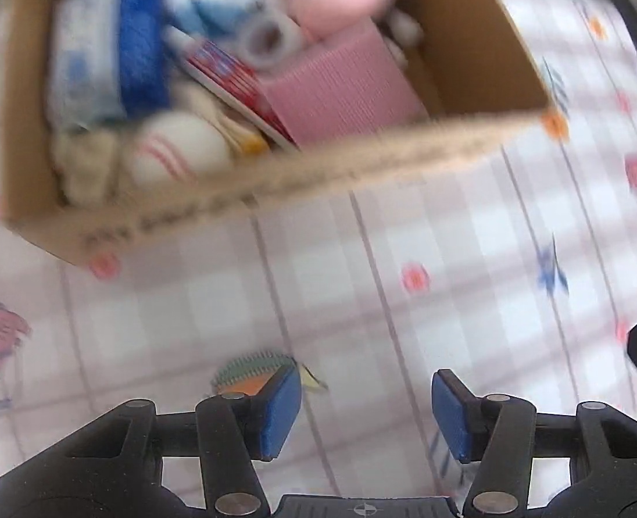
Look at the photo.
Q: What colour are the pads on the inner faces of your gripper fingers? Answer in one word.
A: Blue
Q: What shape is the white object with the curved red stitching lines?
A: It is round, like a sphere.
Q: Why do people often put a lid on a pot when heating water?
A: A lid keeps the heat in, so the water boils faster.
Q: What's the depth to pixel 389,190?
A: It's about 31.3 centimeters away.
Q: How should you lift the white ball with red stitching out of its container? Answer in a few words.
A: Grip both sides, lift straight up.
